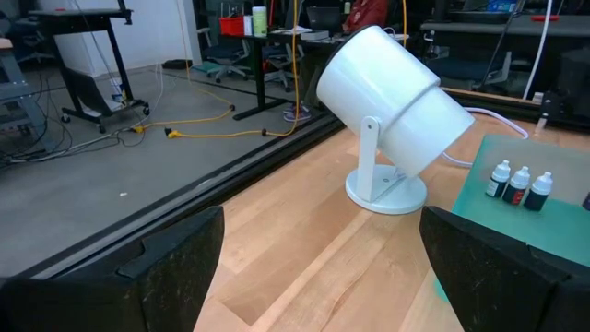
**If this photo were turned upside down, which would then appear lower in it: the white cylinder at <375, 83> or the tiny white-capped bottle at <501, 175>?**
the white cylinder

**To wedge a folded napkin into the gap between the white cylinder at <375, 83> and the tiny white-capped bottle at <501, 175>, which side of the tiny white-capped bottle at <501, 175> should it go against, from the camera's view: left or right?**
left

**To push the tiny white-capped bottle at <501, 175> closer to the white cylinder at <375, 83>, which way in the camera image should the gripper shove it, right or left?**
left

